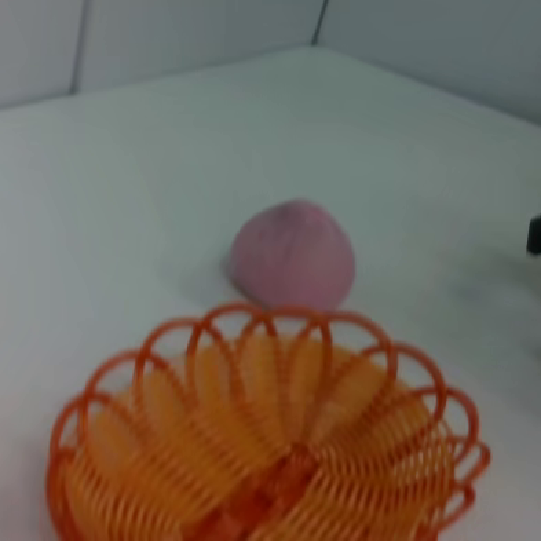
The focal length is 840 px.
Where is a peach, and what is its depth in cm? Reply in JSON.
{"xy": [292, 256], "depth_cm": 40.7}
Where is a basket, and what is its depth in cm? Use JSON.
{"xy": [267, 439], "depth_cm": 32.8}
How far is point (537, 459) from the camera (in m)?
0.37
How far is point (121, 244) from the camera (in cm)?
45.2
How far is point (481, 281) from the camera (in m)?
0.50
